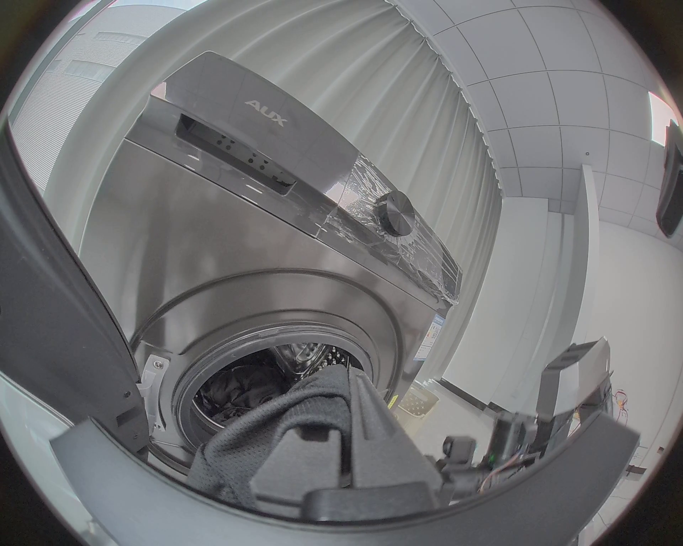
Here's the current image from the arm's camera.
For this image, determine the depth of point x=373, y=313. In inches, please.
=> It's about 10.6 inches away.
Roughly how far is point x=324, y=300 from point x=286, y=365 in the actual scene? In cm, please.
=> 43.7 centimeters or so.
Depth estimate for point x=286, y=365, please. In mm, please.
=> Approximately 535 millimeters.
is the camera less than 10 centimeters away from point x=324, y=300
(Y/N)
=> N.
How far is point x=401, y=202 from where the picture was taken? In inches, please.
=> Roughly 8.8 inches from the viewpoint.
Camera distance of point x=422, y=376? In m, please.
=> Around 1.690 meters.
